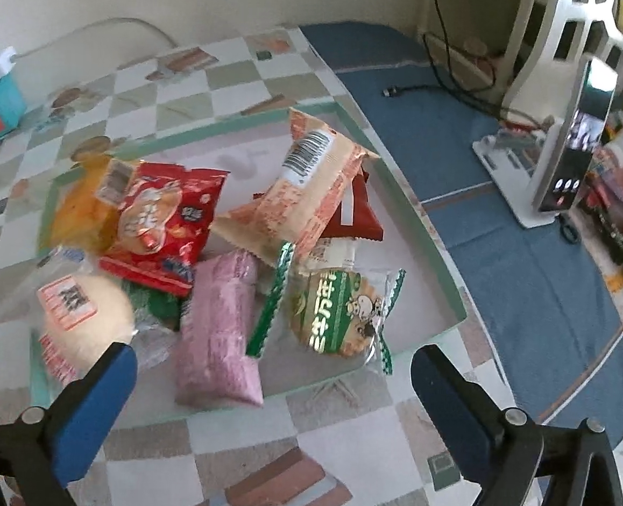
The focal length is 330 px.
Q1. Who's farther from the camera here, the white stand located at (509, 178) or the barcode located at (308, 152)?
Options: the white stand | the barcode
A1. the white stand

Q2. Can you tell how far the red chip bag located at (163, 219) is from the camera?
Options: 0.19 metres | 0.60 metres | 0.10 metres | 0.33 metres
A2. 0.19 metres

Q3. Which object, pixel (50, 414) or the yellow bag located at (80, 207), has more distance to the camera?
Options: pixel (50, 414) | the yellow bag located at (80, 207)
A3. the yellow bag located at (80, 207)

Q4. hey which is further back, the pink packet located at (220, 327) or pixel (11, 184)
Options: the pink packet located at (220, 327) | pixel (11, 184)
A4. pixel (11, 184)

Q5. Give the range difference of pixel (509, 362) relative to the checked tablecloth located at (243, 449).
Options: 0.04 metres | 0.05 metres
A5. 0.04 metres

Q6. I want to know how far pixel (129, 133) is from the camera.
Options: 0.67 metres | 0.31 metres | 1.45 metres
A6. 0.31 metres

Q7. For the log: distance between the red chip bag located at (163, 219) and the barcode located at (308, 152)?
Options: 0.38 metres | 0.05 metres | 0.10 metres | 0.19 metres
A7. 0.10 metres

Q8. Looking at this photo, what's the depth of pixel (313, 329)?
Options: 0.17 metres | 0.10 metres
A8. 0.17 metres

